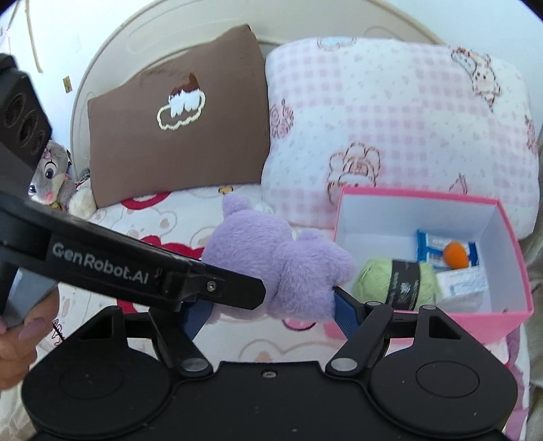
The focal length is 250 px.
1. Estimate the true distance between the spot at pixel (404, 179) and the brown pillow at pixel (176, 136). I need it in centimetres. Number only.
49
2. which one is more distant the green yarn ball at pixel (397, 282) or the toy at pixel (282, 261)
green yarn ball
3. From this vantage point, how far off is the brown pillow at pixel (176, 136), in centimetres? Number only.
53
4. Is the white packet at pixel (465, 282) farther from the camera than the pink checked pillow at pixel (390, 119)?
nope
